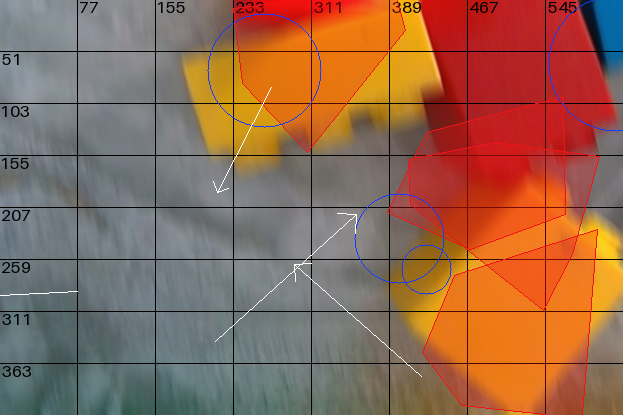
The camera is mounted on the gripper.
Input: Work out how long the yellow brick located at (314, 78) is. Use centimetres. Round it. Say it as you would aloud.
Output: Five centimetres
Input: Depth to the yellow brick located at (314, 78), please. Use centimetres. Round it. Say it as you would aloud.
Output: Eleven centimetres
